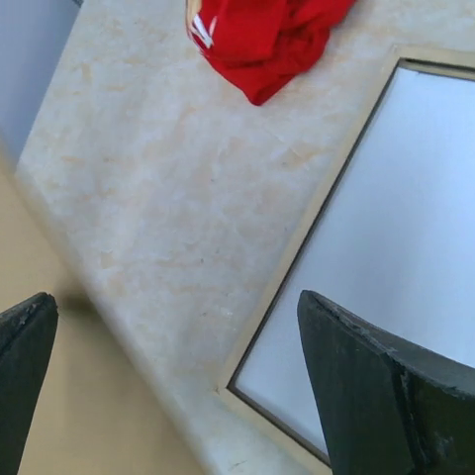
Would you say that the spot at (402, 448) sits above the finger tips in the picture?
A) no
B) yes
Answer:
A
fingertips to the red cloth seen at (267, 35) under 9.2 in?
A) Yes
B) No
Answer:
B
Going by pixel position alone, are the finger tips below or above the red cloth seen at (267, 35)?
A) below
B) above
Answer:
A
